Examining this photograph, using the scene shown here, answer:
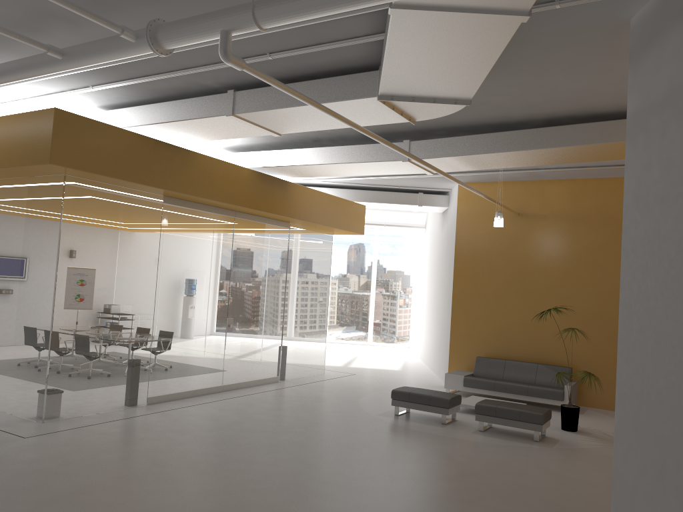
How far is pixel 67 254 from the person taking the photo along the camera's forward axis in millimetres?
7944

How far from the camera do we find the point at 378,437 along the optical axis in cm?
814

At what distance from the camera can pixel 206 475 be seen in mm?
6087

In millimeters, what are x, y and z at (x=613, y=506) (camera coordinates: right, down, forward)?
(2241, 2065, 4876)

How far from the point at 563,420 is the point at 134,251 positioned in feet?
23.4

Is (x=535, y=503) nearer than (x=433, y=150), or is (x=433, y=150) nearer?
(x=535, y=503)

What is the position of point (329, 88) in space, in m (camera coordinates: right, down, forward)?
(-0.13, -1.91, 6.74)

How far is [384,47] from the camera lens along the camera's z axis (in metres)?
5.39

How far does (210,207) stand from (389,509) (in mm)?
6357

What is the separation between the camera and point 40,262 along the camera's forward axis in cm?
799

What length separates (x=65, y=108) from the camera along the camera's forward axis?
9.13m

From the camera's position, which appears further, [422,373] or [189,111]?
[422,373]

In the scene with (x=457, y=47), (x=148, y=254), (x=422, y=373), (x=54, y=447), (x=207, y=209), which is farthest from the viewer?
(x=422, y=373)

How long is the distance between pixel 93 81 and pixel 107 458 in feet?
15.5

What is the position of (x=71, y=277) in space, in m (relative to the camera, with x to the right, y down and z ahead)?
(-3.66, 0.28, 8.01)

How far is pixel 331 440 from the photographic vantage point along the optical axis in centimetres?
780

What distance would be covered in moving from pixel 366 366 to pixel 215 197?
743cm

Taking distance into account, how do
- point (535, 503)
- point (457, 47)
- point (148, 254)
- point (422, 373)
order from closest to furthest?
point (457, 47)
point (535, 503)
point (148, 254)
point (422, 373)

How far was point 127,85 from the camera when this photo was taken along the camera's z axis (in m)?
7.83

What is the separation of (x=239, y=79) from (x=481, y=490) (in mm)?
5483

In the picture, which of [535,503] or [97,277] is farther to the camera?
[97,277]

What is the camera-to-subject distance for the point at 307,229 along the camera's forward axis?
1283 cm

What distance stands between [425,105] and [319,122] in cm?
155
